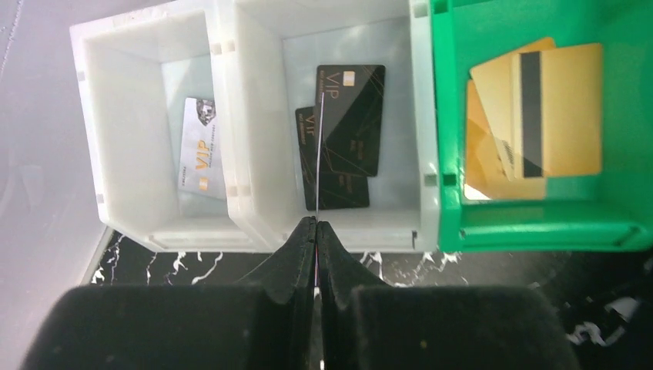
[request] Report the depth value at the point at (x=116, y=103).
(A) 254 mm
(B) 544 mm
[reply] (A)
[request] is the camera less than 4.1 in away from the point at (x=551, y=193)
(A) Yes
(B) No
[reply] (B)
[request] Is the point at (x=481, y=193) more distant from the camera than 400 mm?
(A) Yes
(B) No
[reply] (B)
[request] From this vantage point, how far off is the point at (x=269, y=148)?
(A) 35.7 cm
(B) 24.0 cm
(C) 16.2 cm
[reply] (B)
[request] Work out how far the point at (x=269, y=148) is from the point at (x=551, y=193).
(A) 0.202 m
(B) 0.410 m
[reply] (A)
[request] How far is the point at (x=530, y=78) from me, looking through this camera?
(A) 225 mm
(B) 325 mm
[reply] (A)
